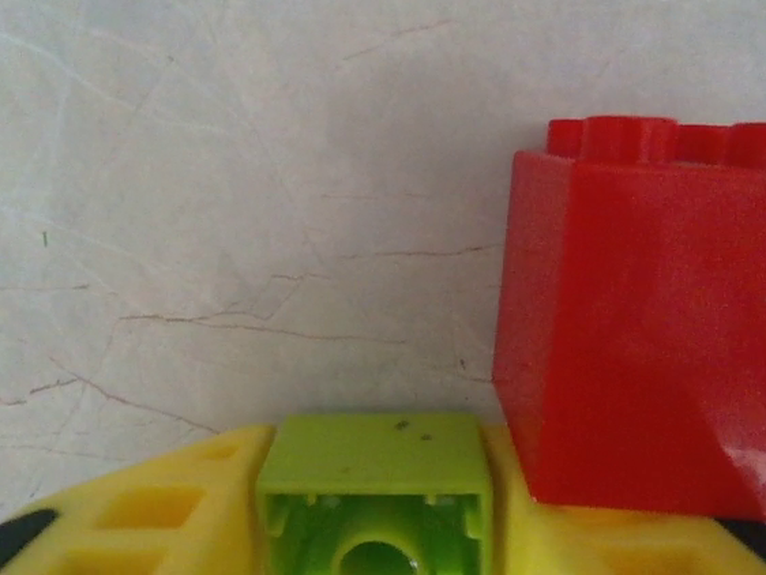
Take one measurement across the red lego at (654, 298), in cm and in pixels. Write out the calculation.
True span: about 4.2 cm
Endpoints: (654, 119), (654, 508)
Span in pixels = 508 - 119 = 389 px
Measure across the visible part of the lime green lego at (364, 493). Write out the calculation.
True span: about 3.2 cm
Endpoints: (256, 493), (491, 493)
Span in pixels = 491 - 256 = 235 px
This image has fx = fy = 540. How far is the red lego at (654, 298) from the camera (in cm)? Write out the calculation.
Depth = focal length * true span / span in pixels = 540 * 4.2 / 389 = 5.8 cm
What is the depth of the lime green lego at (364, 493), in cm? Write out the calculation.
Depth = focal length * true span / span in pixels = 540 * 3.2 / 235 = 7.4 cm
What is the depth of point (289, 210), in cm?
8.6
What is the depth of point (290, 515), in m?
0.078
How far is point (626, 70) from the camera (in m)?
0.078
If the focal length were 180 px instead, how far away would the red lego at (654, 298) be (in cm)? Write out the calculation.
Depth = focal length * true span / span in pixels = 180 * 4.2 / 389 = 1.9 cm
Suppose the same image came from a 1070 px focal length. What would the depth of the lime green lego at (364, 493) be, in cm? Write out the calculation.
Depth = focal length * true span / span in pixels = 1070 * 3.2 / 235 = 14.6 cm
